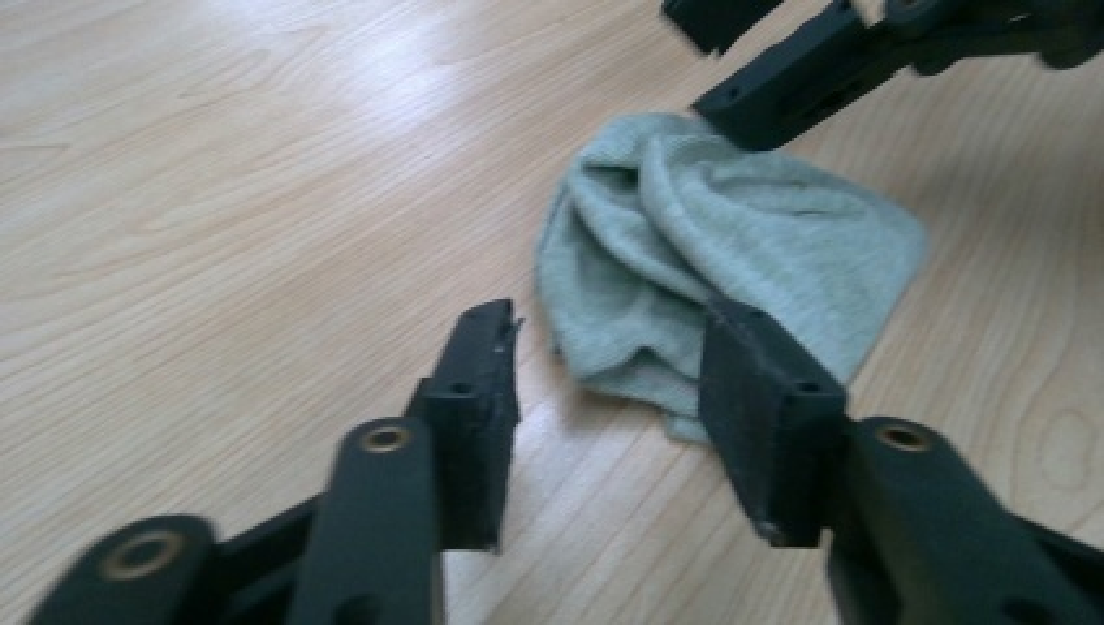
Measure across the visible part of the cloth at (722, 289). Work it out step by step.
Physical size ≈ 9.0 cm
Edge pixels: (553, 205), (860, 358)
Apparent size = √((860 - 553)² + (358 - 205)²) = 343 px
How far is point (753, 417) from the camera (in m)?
0.079
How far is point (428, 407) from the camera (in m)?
0.075
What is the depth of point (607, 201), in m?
0.143
